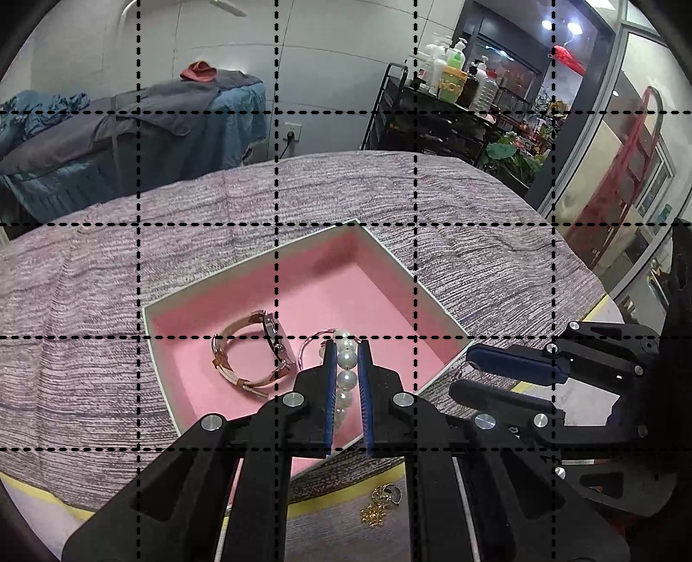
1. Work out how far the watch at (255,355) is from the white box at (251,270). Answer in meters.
roughly 0.067 m
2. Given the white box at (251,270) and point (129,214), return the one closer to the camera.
Should be the white box at (251,270).
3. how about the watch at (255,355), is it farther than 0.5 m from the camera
No
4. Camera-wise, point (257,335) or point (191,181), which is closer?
The nearer one is point (257,335).
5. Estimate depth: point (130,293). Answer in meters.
0.199 m from the camera.
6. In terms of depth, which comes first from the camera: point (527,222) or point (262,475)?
Point (262,475) sits closer.
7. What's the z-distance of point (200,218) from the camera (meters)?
Point (200,218) sits about 0.278 m away.
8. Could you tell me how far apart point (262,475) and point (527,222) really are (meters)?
They're about 0.548 m apart.
